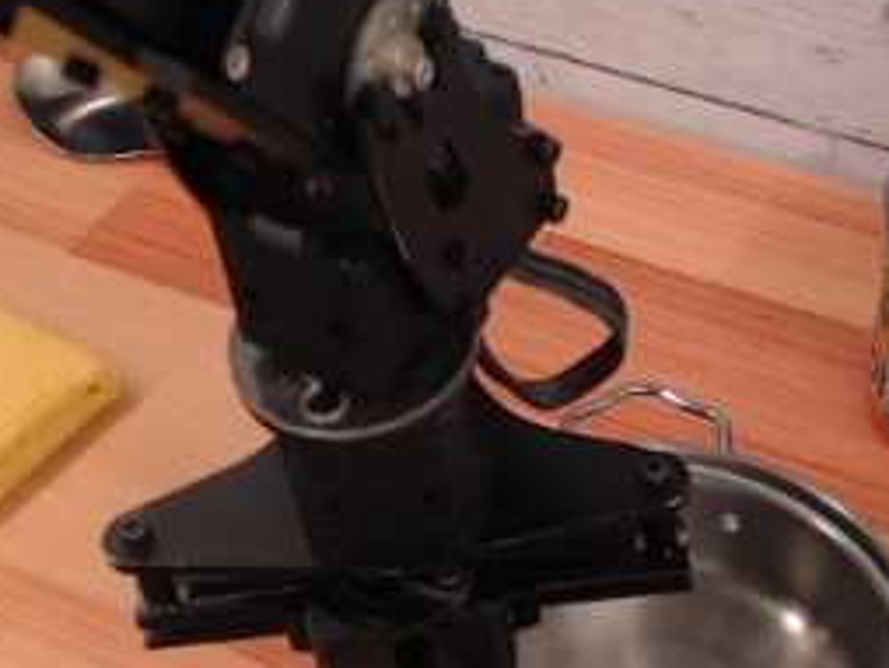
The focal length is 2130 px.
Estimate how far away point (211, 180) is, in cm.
32.4
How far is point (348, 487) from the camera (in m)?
0.352
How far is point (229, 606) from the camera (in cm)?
38.7
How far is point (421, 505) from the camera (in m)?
0.357
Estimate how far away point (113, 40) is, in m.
0.245
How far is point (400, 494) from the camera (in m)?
0.355
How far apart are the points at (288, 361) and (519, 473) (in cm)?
5.8
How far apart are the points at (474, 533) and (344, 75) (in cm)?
11.1
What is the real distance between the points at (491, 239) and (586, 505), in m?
0.066
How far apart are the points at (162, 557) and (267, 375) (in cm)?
5.3
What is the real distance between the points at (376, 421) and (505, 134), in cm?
4.9
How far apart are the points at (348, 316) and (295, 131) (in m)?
0.048
